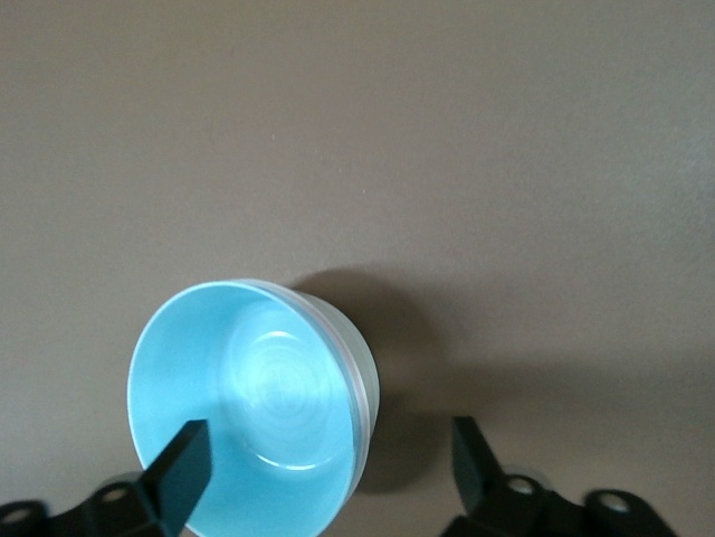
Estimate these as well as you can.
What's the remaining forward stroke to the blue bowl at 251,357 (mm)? Approximately 62 mm
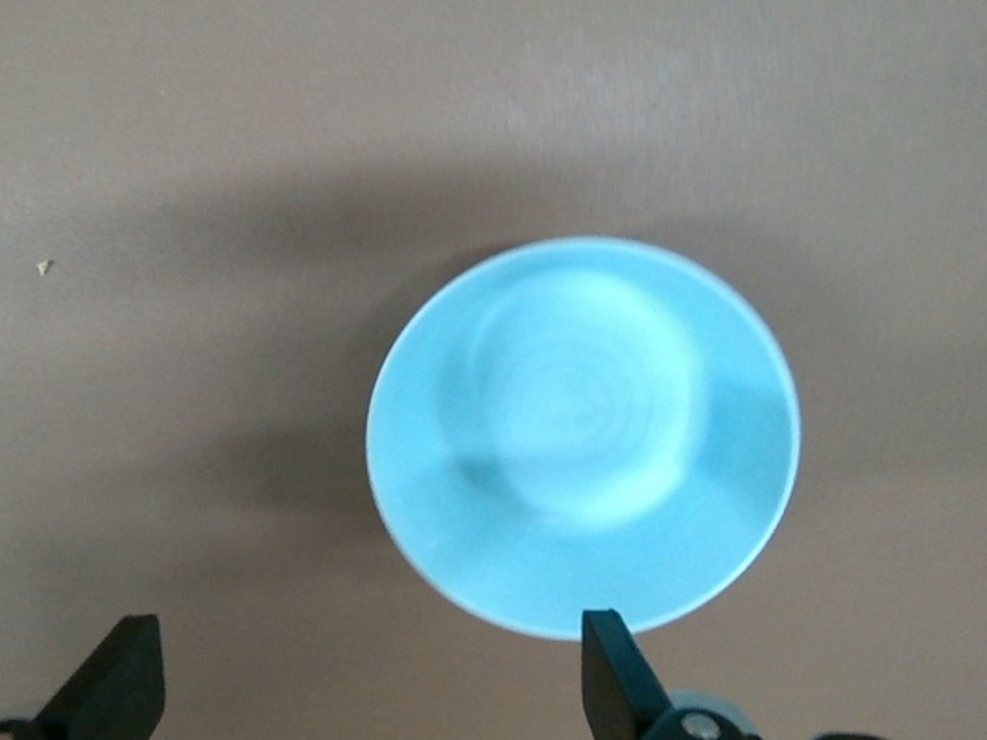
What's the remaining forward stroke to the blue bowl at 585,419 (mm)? Approximately 88 mm
